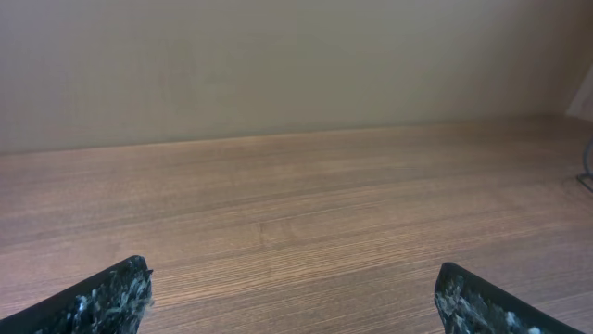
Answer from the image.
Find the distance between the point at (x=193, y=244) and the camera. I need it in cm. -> 34.8 centimeters
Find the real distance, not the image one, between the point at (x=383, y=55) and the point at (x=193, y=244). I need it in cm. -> 53.3 centimeters
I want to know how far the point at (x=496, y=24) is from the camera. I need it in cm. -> 67.6 centimeters
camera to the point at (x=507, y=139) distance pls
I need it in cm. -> 67.3 centimeters
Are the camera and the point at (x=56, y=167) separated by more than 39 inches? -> no
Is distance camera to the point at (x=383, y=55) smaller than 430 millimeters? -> no
